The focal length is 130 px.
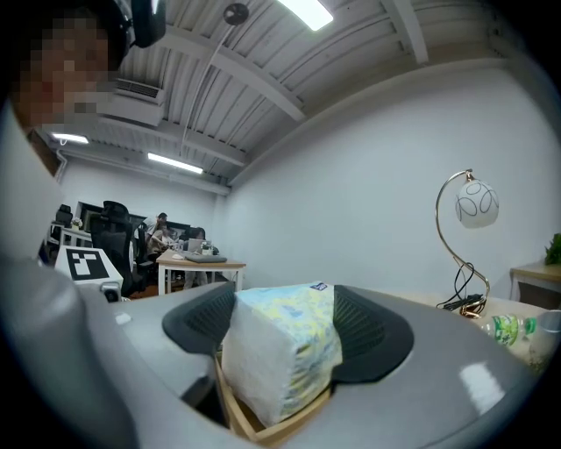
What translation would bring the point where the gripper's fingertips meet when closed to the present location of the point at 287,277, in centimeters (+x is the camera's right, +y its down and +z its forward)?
(5.8, 64.9, 144.0)

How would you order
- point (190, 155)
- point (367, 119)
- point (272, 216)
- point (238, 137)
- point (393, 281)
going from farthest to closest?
point (190, 155)
point (238, 137)
point (272, 216)
point (367, 119)
point (393, 281)

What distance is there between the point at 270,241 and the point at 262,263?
379 mm

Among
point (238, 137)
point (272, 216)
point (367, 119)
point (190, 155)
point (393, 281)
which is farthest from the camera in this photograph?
point (190, 155)

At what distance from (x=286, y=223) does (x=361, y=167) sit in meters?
1.06

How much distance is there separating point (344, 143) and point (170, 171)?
3.86 metres

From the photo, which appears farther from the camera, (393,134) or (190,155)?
(190,155)

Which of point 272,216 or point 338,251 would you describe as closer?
point 338,251

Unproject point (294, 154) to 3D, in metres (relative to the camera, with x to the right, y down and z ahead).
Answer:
(0.158, -0.925, 1.758)

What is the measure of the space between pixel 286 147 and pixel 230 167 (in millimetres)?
1977

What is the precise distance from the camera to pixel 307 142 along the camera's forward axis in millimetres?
1603

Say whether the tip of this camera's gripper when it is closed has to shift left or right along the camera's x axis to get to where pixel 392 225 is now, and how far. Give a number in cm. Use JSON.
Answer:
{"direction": "right", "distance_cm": 83.2}

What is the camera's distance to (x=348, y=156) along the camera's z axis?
117.0cm

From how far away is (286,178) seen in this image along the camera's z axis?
5.948ft

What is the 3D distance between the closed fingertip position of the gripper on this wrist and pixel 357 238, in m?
1.12

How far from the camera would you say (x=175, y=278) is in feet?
6.96

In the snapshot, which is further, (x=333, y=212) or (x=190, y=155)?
(x=190, y=155)

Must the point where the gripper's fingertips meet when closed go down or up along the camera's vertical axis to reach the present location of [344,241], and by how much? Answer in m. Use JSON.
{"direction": "down", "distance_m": 0.137}

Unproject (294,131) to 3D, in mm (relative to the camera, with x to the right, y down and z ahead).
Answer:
(174, -1291, 1706)

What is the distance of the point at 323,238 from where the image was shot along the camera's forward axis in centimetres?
127.7

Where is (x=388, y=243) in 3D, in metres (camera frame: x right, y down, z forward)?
(0.797, 0.174, 0.838)

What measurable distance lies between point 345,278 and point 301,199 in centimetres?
97.9

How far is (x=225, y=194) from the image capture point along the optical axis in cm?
362.6

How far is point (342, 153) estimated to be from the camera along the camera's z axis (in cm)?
121.9

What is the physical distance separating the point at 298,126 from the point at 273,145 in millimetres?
546

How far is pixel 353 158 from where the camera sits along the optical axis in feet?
3.70

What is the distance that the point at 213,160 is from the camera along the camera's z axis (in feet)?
9.71
